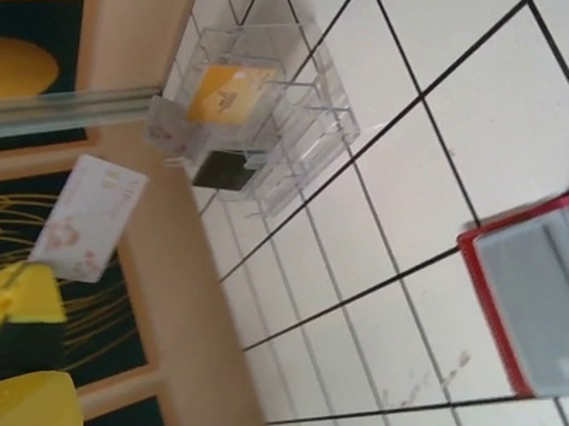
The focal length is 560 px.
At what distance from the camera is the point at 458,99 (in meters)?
0.33

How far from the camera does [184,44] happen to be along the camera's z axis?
2.408ft

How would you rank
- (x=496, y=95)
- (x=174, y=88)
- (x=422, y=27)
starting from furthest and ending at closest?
(x=174, y=88)
(x=422, y=27)
(x=496, y=95)

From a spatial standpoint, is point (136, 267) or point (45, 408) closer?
point (45, 408)

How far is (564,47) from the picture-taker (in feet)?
0.86

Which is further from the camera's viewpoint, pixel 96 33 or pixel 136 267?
pixel 136 267

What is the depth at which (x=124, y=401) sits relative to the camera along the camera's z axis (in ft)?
2.55

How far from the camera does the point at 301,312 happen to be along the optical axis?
1.932 ft

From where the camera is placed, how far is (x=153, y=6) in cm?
72.3

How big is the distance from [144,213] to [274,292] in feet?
1.04

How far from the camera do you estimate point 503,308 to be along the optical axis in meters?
0.32

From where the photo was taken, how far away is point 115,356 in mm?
792

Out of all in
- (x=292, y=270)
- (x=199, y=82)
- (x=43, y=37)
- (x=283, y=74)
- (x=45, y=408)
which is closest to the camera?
(x=45, y=408)

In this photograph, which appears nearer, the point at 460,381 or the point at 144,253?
the point at 460,381

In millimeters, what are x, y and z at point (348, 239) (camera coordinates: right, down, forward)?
(55, 22, 479)

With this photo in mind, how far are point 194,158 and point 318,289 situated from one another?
0.18 metres

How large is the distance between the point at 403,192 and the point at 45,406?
335 mm

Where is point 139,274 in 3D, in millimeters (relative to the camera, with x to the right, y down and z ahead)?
(-210, 89, 838)

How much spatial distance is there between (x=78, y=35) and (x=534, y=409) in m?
0.68

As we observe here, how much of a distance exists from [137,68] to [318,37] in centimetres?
47.3

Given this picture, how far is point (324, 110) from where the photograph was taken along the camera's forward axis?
1.521 ft

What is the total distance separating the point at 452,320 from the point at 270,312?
1.031 ft

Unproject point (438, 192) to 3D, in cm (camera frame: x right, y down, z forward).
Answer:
(10.3, -1.4, 36.5)
